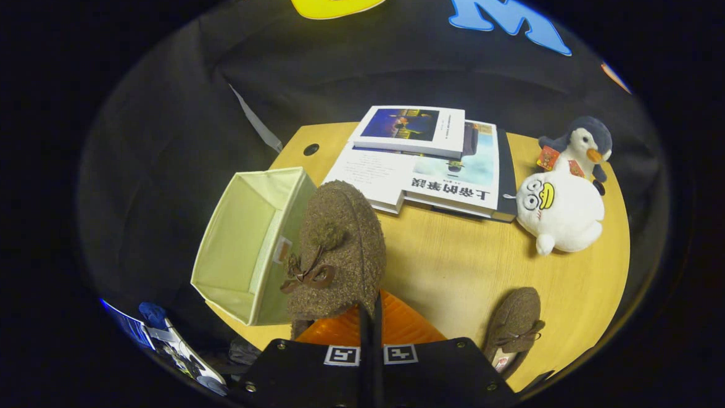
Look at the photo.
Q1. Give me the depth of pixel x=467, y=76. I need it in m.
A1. Close to 0.371 m.

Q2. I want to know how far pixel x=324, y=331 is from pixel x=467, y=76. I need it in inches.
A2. Around 24.2 in, point to point.

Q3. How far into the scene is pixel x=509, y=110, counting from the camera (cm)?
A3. 39.5 cm.

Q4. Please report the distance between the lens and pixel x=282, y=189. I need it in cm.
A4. Pixel x=282, y=189 sits about 37.9 cm away.

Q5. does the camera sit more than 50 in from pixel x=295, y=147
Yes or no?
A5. No

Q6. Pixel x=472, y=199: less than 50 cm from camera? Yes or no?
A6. Yes

